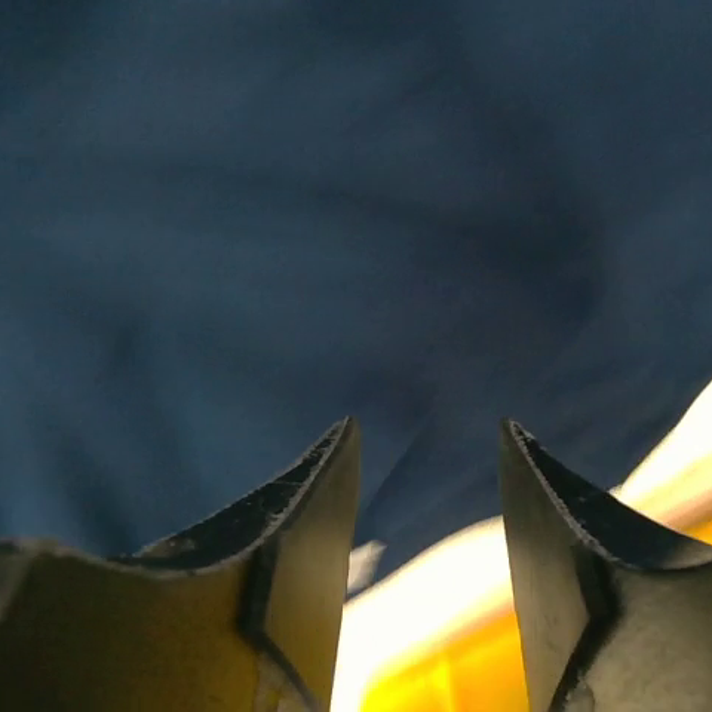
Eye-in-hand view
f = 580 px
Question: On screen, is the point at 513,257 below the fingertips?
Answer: No

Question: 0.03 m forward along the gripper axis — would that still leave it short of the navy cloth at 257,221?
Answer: Yes

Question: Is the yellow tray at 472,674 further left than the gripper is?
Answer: No

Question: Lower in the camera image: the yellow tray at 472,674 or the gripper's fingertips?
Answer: The yellow tray at 472,674

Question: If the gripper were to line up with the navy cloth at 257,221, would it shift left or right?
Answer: Left

